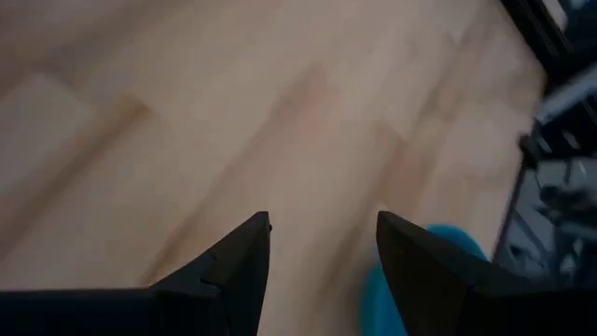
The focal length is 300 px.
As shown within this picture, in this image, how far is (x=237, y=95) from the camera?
262mm

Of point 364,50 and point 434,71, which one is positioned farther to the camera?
point 434,71

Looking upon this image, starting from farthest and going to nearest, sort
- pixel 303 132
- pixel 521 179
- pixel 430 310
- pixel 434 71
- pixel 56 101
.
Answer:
pixel 521 179 → pixel 434 71 → pixel 303 132 → pixel 56 101 → pixel 430 310

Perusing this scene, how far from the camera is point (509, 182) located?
1.581ft

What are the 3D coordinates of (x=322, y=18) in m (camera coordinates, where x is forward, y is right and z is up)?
(0.326, 0.023, 0.165)

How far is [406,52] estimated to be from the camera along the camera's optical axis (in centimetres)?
39.2

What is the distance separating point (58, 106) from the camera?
195 mm

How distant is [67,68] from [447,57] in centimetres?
45.4

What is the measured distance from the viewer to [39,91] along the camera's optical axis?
0.192m

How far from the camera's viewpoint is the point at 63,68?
20.0cm

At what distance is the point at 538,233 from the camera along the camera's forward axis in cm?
112.5

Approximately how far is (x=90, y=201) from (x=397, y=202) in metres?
0.289

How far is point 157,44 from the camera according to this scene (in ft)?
0.766

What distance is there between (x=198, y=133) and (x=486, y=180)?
0.416 meters

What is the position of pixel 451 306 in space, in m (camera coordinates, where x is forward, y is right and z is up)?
(0.063, 0.032, -0.029)

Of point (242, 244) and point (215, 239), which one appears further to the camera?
point (215, 239)

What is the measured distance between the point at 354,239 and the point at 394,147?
0.123 meters
